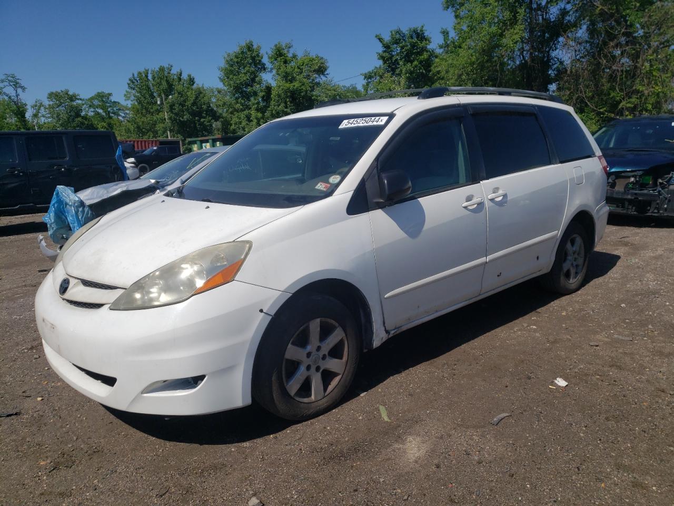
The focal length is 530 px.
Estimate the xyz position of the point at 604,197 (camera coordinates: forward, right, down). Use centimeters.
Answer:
(521, 265, -55)

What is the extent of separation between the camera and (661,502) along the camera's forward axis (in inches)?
92.1

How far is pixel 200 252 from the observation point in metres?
2.72

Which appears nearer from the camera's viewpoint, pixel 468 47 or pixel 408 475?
pixel 408 475

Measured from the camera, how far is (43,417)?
3.29m

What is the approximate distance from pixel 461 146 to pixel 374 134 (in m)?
0.82

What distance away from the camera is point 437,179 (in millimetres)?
3688

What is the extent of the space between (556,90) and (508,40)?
9.29ft

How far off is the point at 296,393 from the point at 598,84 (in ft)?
67.9

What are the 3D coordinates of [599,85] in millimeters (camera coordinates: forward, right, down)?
(19609, 9787, -6253)

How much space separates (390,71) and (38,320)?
37.0 m

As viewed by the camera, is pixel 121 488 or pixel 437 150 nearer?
pixel 121 488

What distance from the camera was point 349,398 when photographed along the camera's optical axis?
334cm

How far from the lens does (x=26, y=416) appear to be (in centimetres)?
331

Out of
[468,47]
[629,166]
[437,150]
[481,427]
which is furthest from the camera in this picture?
[468,47]

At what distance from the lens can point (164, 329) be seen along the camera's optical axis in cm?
254

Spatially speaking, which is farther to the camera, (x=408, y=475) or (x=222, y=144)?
(x=222, y=144)

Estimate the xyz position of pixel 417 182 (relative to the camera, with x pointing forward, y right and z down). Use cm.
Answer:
(357, 55, -48)

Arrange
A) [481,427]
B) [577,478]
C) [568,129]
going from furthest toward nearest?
1. [568,129]
2. [481,427]
3. [577,478]

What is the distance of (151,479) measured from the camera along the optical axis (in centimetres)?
264

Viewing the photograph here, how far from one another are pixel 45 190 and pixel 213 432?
33.3 feet

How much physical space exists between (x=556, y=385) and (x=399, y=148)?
1.86 metres

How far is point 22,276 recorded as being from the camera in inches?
272
